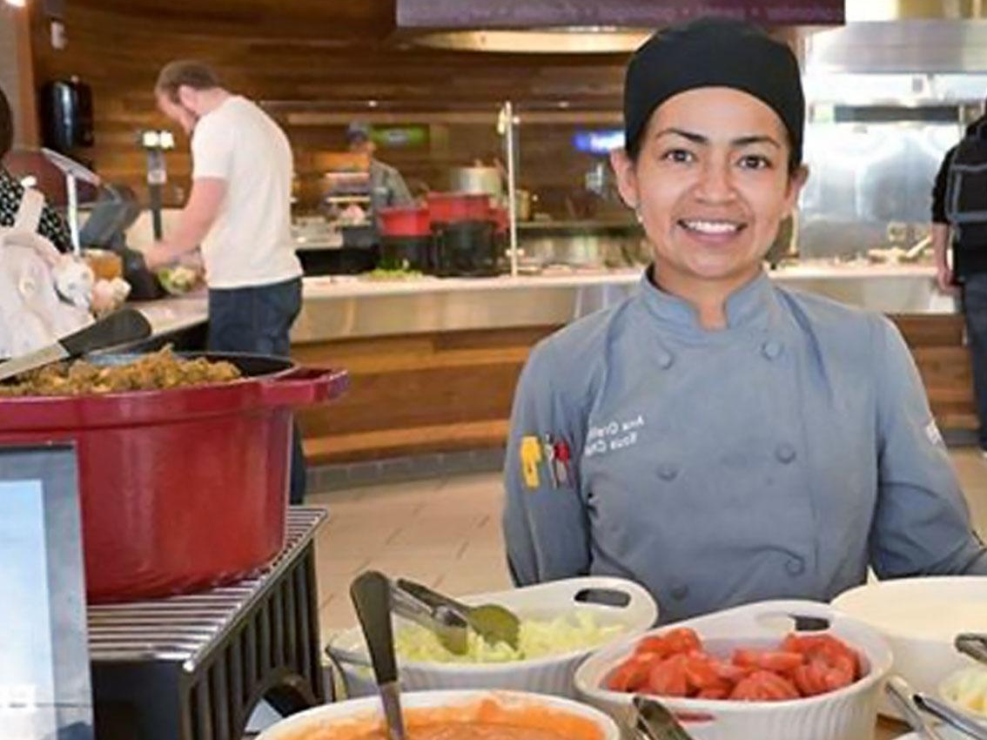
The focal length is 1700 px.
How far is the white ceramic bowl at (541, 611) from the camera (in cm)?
166.4
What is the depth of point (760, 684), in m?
1.49
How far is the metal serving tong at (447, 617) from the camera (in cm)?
167.5
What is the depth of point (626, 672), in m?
1.53
